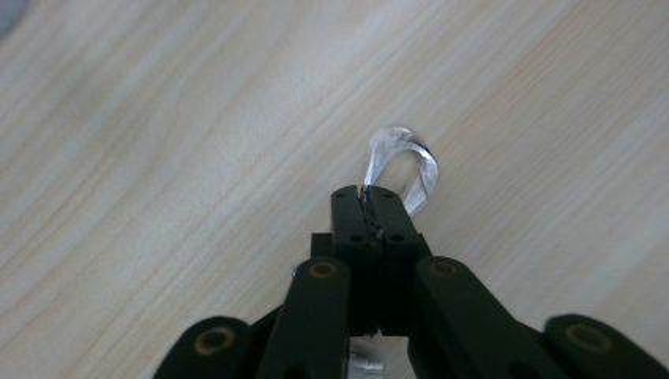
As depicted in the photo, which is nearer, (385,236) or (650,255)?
(385,236)

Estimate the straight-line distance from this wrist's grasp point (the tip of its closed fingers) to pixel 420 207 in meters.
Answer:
0.02

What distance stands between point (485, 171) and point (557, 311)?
0.188 ft

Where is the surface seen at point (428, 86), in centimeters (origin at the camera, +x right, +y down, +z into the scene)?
(3.3, -3.6, 12.0)

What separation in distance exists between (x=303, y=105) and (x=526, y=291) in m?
0.10

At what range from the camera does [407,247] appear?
0.248ft

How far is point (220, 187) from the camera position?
0.404ft

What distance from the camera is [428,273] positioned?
2.70 inches

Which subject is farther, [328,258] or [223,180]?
[223,180]

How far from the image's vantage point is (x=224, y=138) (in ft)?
0.40

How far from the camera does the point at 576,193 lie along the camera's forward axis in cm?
12.0

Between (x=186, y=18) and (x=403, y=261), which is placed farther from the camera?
(x=186, y=18)

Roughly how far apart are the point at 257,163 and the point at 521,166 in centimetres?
9.3

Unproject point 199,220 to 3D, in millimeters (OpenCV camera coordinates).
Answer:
(-49, 11, 124)

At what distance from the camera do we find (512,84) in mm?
119

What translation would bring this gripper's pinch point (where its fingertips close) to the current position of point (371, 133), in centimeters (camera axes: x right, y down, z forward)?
(0.3, -2.7, 0.8)

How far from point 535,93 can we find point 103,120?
0.15 meters

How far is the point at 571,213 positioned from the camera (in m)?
0.12

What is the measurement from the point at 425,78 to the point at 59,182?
13.8 cm

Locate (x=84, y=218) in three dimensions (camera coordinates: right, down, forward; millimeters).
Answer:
(-92, 11, 125)

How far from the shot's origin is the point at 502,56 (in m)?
0.12

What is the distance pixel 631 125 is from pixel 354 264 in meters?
0.12

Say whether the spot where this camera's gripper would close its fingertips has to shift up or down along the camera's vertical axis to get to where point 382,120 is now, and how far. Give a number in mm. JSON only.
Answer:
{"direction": "up", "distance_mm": 32}

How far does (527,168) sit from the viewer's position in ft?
0.39

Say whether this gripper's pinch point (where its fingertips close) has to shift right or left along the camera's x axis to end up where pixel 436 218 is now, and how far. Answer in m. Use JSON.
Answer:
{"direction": "right", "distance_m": 0.027}
